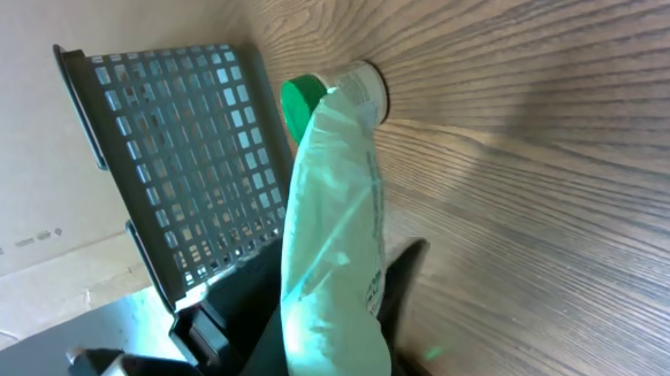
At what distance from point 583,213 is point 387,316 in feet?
0.473

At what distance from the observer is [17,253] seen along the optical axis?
2.182 feet

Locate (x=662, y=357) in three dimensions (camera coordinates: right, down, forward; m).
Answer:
(0.188, 0.097, 0.213)

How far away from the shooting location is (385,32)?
0.323 metres

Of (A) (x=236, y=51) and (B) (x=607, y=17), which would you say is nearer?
(B) (x=607, y=17)

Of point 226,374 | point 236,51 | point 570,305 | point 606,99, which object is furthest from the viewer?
point 236,51

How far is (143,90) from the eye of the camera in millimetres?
528

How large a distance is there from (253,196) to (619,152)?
20.64 inches

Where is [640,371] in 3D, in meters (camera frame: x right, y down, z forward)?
(0.187, 0.113, 0.228)

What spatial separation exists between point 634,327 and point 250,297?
0.225 meters

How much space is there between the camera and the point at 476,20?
0.240 meters

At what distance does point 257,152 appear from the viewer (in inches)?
24.74

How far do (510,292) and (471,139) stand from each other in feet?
0.427

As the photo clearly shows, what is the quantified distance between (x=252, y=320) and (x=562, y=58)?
0.688 feet

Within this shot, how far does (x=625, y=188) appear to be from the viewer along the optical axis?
19.7 cm

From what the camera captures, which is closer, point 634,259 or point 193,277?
point 634,259

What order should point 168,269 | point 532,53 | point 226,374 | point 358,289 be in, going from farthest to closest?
point 168,269
point 532,53
point 226,374
point 358,289

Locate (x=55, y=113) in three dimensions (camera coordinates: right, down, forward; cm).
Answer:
(-51.4, -13.8, 68.1)

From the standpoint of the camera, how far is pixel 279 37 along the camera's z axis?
52.3 cm

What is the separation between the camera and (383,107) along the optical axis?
13.89 inches

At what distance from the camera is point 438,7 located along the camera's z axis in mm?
263

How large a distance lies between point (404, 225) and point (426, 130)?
0.128m

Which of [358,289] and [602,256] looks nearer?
[358,289]
